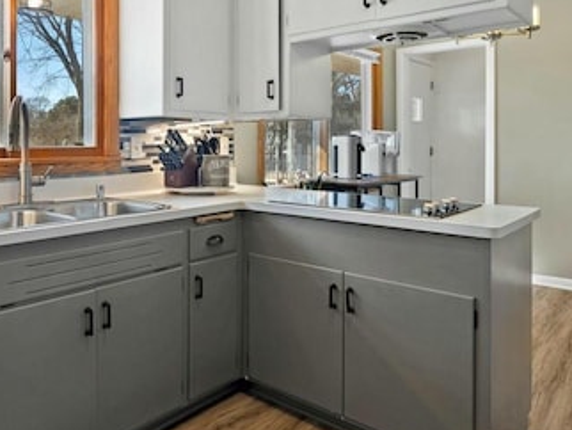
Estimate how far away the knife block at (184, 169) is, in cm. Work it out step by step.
Edges: (188, 148), (188, 187)
Real size: about 20.6 cm
Size in the image = 187 - 148 = 39 px
Focal length: about 530 px
Depth = focal length * real size / size in the image = 530 * 20.6 / 39 = 279.9 cm
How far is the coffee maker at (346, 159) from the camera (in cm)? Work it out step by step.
Edges: (347, 134), (346, 178)
Real size: about 23.7 cm
Size in the image = sqrt((347 - 346)^2 + (178 - 134)^2) = 44 px
Depth = focal length * real size / size in the image = 530 * 23.7 / 44 = 285.5 cm
